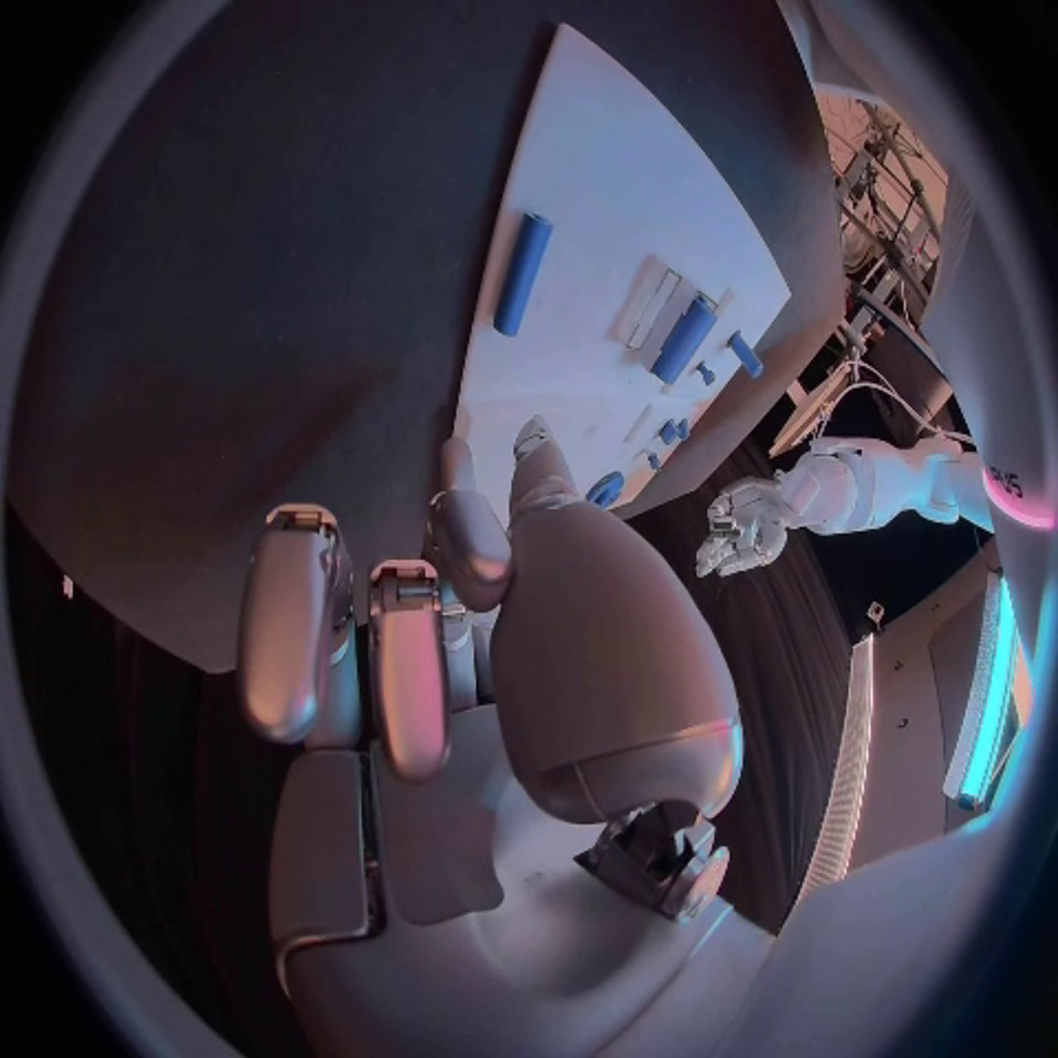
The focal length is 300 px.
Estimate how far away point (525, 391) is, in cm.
19.6
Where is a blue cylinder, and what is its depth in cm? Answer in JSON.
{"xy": [534, 232], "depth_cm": 10.3}
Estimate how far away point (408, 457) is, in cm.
19.2
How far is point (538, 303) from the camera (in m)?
0.147
